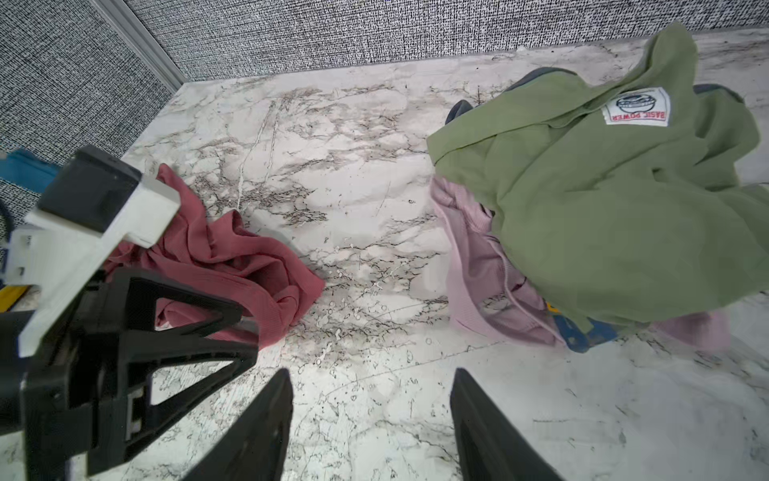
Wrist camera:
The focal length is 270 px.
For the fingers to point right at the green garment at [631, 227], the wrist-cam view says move up.
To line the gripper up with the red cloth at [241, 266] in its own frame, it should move 15.5 cm to the left and 9.4 cm down.
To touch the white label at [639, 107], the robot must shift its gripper 20.1 cm to the right, 7.4 cm up and 15.4 cm forward.
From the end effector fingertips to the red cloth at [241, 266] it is 27.8 cm.
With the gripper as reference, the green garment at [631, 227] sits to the right.
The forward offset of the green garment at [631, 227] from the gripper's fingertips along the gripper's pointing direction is 8.1 cm.
